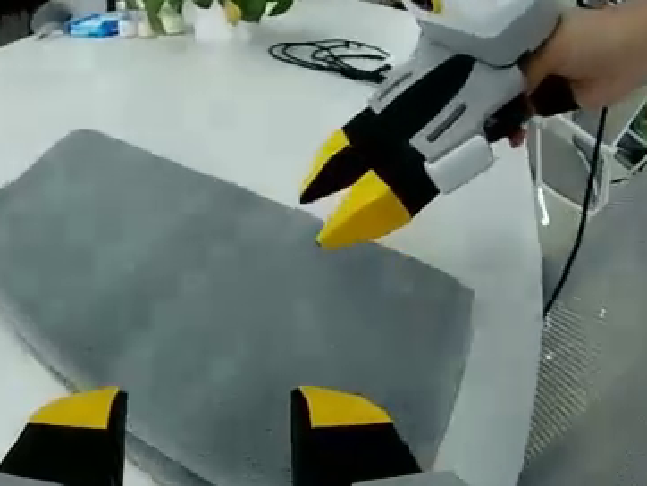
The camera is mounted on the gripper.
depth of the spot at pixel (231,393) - 17 centimeters
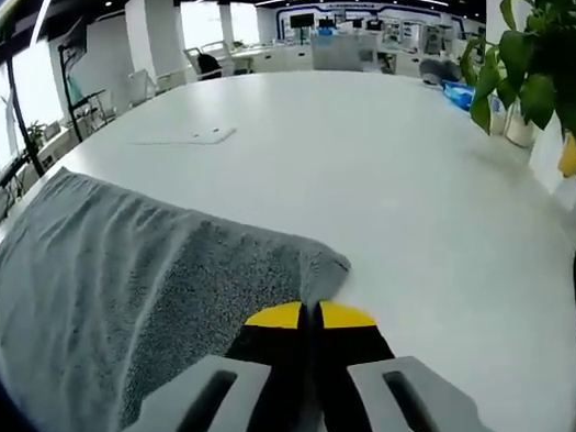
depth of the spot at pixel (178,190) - 23 centimeters
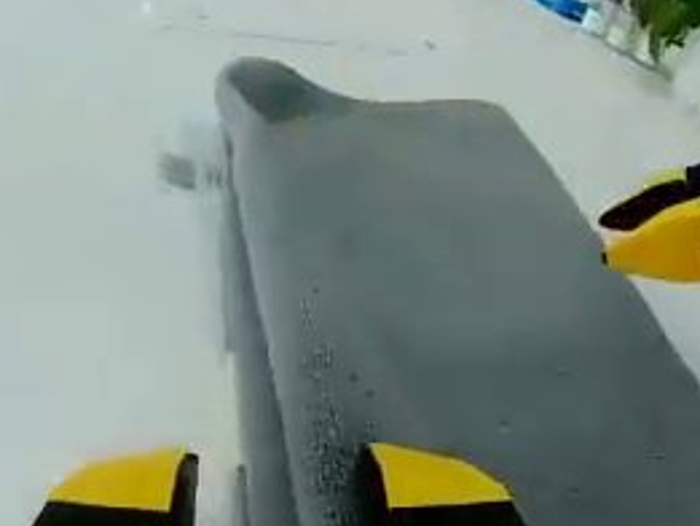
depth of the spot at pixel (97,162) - 22 centimeters
